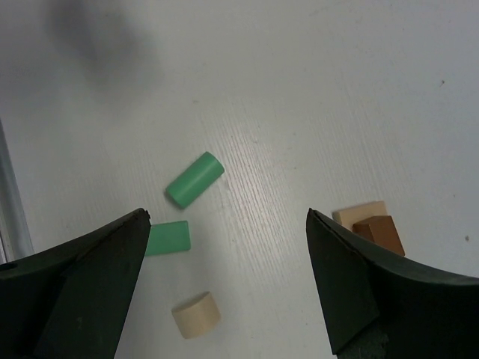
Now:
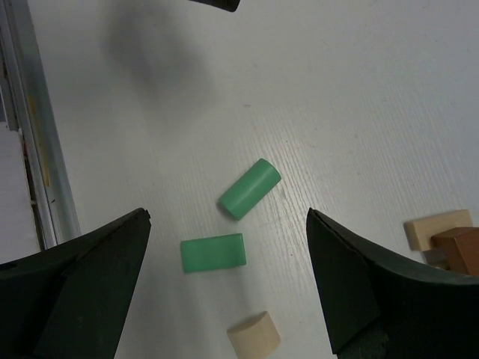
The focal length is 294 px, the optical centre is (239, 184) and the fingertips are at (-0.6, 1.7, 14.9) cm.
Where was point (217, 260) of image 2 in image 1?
[164, 245]
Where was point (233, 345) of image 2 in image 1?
[176, 323]
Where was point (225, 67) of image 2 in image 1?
[176, 63]
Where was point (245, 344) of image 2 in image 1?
[188, 321]
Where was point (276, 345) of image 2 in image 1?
[216, 322]
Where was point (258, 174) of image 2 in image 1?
[204, 166]
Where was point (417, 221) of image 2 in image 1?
[343, 210]
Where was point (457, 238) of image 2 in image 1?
[371, 225]
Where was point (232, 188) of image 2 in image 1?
[179, 179]
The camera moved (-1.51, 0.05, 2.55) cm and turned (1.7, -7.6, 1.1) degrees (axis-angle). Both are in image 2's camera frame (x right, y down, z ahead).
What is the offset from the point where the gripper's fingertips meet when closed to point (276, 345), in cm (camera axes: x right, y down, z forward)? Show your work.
In image 1: (216, 322)
Lens distortion: small
Without the rotation = (216, 322) rotated by (-1.7, 7.6, -1.1) degrees = (258, 333)
Shift in x = 258 - 276 = -18 px
Pixels from centre = 258 - 239 = 19 px
Depth = (focal length × move right - pixels from centre × move ahead) / shift = (294 × (-1.51) - 19 × 2.55) / (-18) = (-443.94 - 48.45) / (-18) = -492.39 / (-18) = 27.4 cm
Right of the camera ≈ 3.5 cm
Down from the camera ≈ 15.3 cm
Offset = (right, down, depth) - fingertips = (3.5, 15.3, 27.4) - (-0.6, 1.7, 14.9) = (4.1, 13.6, 12.5) cm
Between the fingers? no
